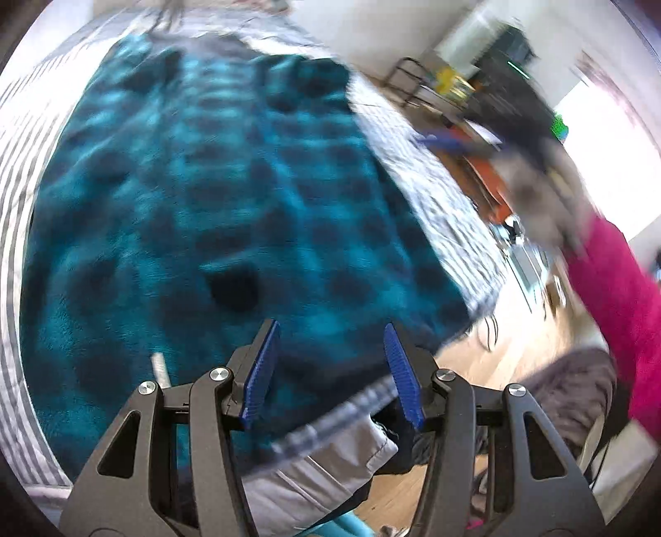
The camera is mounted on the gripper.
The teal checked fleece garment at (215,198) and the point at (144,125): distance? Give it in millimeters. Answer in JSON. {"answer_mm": 130}
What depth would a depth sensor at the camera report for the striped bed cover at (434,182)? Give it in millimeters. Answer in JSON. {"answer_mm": 398}
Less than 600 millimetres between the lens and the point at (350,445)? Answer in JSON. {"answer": true}
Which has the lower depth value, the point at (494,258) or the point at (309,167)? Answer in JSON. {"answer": "point at (309,167)"}
